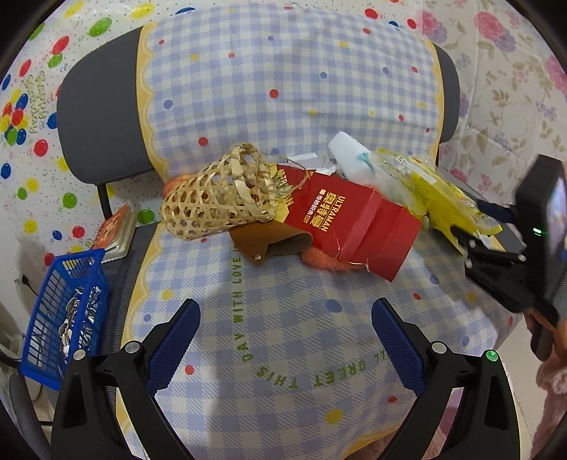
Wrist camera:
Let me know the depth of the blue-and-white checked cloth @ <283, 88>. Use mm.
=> 269 mm.
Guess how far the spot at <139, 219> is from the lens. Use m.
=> 0.466 m.
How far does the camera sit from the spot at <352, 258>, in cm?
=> 20.2 cm.
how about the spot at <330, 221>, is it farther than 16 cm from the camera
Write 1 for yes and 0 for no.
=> 1
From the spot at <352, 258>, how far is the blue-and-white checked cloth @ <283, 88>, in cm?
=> 26.2 cm.
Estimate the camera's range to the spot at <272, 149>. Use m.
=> 0.330 m.
